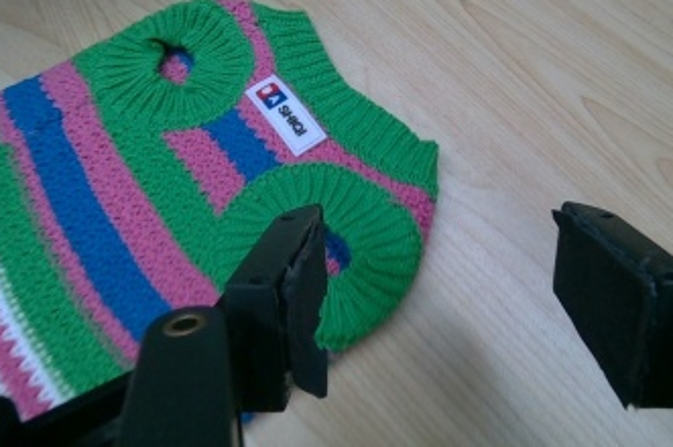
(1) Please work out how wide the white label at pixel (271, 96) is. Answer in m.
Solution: 0.014
